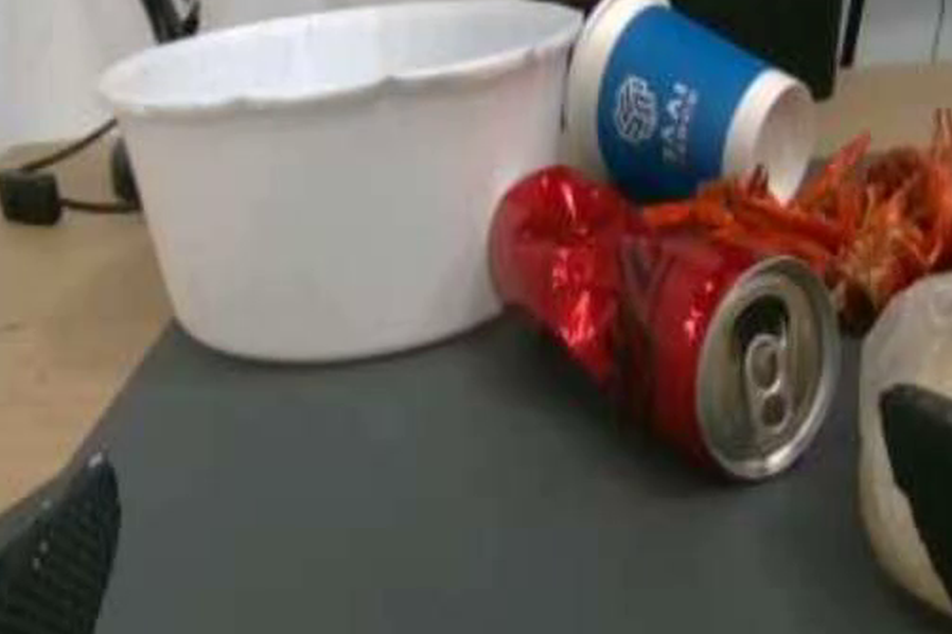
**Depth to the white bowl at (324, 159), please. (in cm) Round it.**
35 centimeters.

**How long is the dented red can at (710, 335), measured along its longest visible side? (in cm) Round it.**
13 centimeters.

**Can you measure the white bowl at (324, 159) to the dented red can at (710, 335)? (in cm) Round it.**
15 centimeters.

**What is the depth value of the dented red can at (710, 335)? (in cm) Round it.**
27 centimeters.

